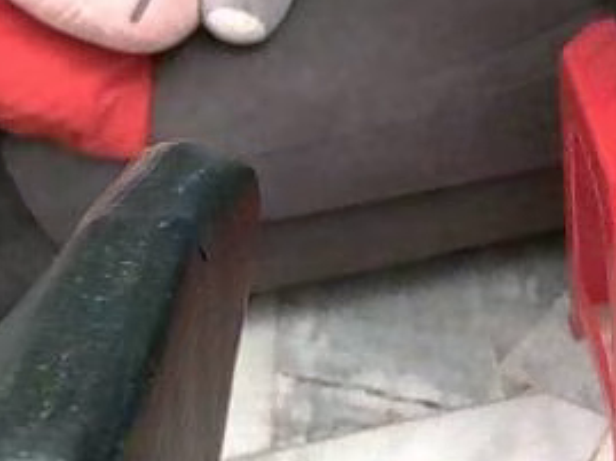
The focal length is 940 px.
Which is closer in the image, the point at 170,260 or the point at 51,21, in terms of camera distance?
the point at 170,260

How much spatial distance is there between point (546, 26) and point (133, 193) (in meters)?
0.885

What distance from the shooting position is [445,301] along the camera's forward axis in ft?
3.928

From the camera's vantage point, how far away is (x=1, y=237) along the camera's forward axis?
3.693 feet

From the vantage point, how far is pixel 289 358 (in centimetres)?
121.2

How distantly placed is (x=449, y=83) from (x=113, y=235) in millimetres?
884

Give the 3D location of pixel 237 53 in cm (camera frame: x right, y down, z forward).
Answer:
(-7.3, -18.6, 97.4)

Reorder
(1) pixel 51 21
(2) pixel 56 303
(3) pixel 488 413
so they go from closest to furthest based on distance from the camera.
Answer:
(2) pixel 56 303 < (1) pixel 51 21 < (3) pixel 488 413

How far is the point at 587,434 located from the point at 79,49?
25.93 inches

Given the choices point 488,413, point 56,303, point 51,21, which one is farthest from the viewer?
point 488,413

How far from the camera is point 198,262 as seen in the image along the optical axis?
0.079m

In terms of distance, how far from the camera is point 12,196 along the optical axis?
1.079 metres

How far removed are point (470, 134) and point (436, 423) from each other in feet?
1.091

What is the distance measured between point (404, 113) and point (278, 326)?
0.417 metres

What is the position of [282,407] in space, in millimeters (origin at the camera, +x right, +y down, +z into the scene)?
(-27, 209, 1155)

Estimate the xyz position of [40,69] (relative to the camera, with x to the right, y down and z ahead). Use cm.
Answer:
(-25.8, -15.7, 92.5)

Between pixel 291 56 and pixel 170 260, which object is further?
pixel 291 56

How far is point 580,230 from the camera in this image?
94.9 centimetres

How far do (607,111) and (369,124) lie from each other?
300 millimetres

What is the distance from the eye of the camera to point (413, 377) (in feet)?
3.687

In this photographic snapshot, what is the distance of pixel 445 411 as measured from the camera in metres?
1.072

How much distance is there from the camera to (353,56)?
0.948 metres

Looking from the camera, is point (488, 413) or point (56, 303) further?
point (488, 413)
